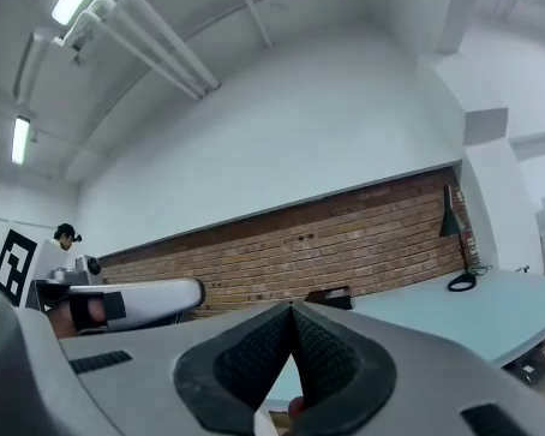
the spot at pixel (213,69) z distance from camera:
1.634 m
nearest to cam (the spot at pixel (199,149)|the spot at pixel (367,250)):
the spot at pixel (367,250)
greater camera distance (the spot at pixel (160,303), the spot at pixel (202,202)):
the spot at pixel (202,202)
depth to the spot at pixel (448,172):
0.859 m
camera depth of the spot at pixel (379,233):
1.006 m
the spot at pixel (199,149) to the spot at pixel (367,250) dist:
1.536 m
